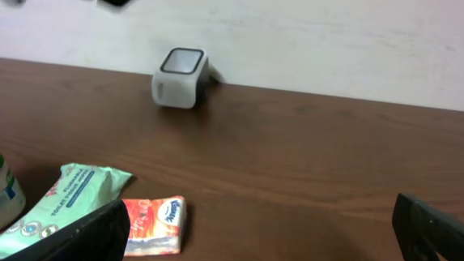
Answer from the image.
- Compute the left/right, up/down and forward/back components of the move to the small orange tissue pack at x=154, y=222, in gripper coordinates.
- 0.097 m to the left, then 0.115 m down, then 0.113 m forward
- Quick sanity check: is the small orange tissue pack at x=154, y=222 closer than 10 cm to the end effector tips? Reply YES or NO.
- NO
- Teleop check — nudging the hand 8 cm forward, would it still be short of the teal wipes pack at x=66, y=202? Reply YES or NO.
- YES
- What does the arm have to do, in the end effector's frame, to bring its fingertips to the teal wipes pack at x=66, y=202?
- 0.194 m to the left, then 0.111 m down, then 0.135 m forward
